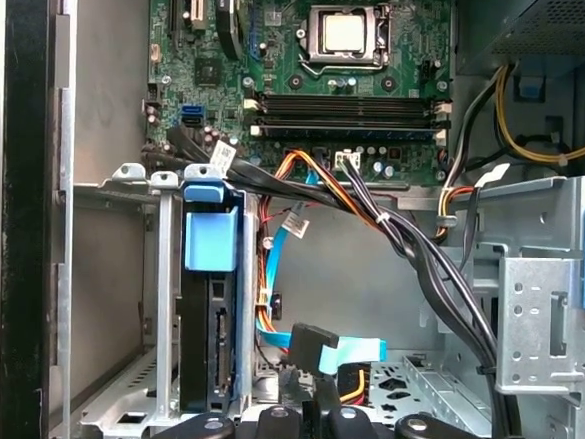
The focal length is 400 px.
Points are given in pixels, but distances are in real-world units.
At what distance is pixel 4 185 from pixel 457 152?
29.8 cm

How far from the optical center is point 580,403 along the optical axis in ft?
0.578

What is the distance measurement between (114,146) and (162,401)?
0.546 ft

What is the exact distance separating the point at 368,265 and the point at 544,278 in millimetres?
170

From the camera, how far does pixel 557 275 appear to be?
175 millimetres

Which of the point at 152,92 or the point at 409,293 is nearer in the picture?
the point at 152,92

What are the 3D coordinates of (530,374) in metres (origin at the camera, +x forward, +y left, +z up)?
(0.175, -0.106, -0.069)

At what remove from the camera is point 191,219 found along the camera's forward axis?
0.583 feet

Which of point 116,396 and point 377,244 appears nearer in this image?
point 116,396

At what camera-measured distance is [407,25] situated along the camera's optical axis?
32.5cm

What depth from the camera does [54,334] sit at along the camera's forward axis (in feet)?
0.542

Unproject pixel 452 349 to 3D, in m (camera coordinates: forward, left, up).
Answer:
(0.310, -0.126, -0.102)

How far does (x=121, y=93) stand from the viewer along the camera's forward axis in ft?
0.894

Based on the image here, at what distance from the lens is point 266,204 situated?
270 millimetres

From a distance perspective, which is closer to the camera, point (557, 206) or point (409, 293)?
point (557, 206)

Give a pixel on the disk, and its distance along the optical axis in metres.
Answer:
(208, 315), 0.183 metres

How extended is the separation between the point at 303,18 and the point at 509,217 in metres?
0.220

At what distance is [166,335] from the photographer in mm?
180
